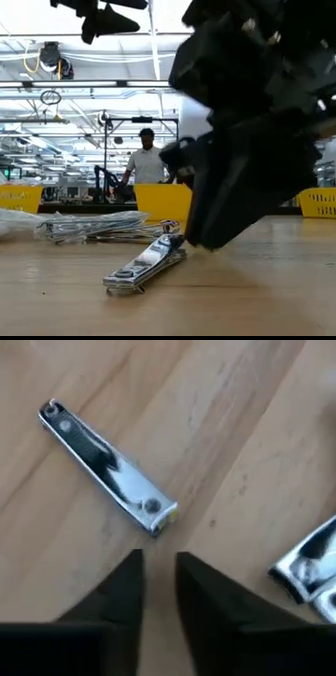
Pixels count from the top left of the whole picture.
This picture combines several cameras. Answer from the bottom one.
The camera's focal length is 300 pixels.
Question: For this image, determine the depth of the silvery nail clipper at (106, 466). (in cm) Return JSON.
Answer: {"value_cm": 12.4}

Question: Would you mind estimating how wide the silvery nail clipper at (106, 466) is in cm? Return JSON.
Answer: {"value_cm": 1.5}

